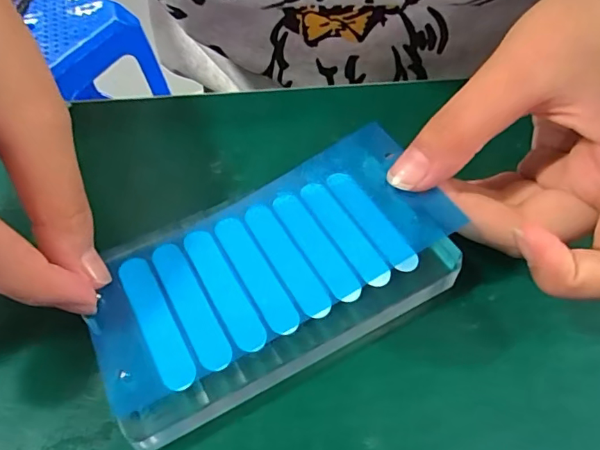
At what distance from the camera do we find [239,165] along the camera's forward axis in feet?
0.719

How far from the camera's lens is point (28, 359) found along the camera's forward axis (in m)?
0.165

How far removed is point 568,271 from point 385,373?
6.4 centimetres

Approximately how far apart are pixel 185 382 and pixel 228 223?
61 mm

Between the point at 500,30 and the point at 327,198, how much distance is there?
0.535 feet

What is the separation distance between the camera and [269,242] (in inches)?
7.22

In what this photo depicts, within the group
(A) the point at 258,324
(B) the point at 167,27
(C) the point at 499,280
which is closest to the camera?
(A) the point at 258,324

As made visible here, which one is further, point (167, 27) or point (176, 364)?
point (167, 27)

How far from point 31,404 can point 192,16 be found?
18.6cm

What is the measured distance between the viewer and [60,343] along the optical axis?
6.61 inches

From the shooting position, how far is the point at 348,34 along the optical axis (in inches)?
10.80

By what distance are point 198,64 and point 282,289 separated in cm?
20.2

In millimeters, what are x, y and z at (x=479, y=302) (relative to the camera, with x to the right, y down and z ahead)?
(64, 28, 180)

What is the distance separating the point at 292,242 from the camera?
184 mm

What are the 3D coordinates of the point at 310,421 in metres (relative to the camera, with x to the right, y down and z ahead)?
(0.003, 0.061, 0.156)

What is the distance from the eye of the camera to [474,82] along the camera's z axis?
0.539ft

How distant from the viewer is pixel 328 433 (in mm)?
154

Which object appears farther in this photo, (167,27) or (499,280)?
(167,27)

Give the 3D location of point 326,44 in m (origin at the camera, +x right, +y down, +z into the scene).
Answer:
(0.015, -0.099, 0.277)

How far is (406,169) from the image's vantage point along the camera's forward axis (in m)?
0.168

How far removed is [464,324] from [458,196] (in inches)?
1.78

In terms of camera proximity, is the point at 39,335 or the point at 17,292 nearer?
the point at 17,292

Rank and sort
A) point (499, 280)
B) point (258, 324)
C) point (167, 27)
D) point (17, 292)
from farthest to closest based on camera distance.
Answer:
point (167, 27) → point (499, 280) → point (258, 324) → point (17, 292)
